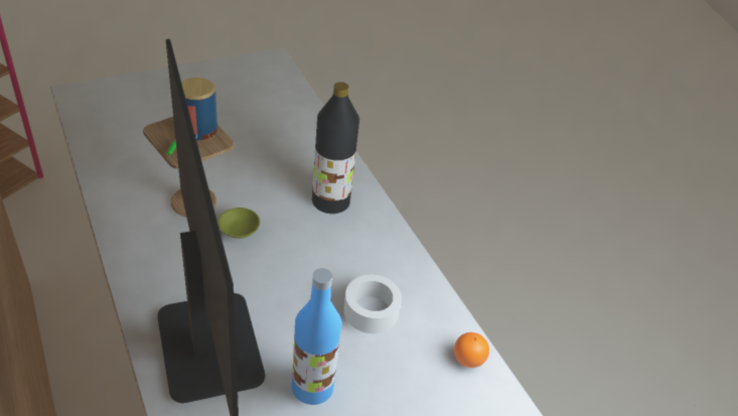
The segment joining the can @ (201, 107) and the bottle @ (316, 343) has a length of 0.5 m.
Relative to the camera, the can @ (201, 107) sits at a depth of 1.4 m.
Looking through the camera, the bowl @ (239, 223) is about 1.6 m away.
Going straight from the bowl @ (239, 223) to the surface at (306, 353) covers 0.5 m.
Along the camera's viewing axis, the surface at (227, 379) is 1.0 m out.
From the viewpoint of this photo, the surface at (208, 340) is 1.4 m away.
